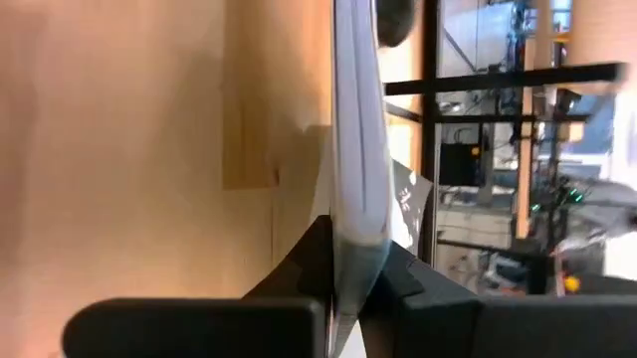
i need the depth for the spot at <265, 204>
0.207 m
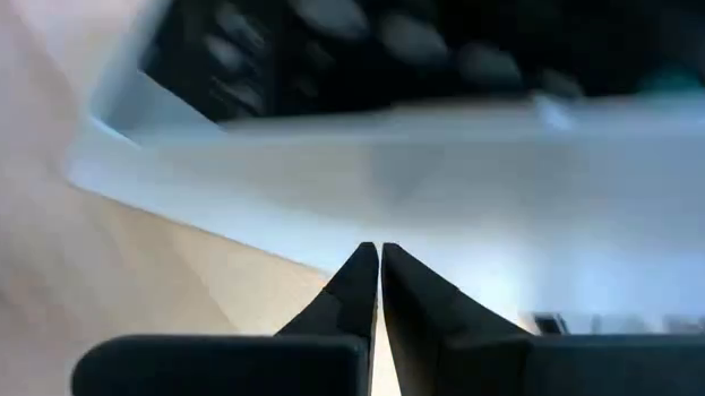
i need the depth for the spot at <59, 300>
0.125 m
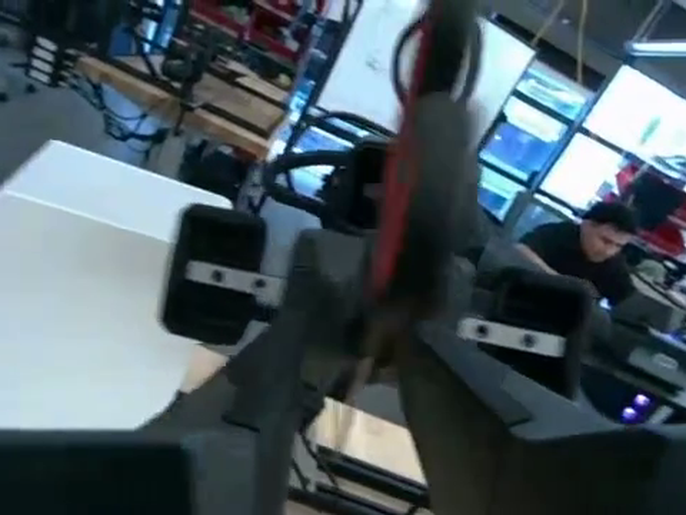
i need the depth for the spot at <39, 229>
0.248 m
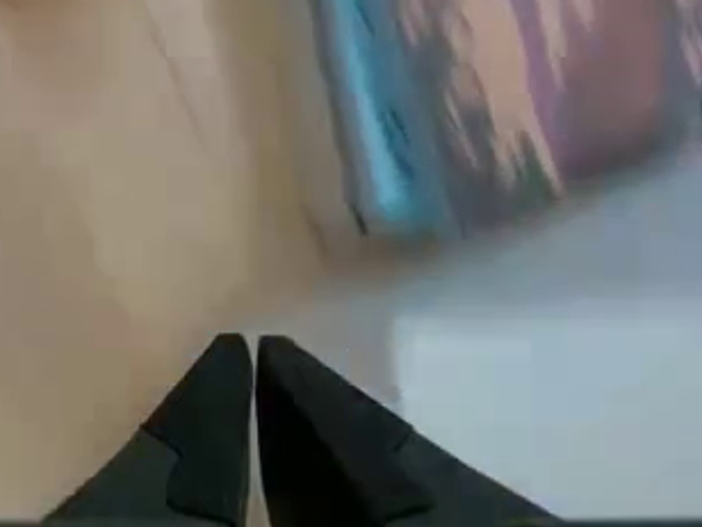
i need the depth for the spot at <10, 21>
0.155 m
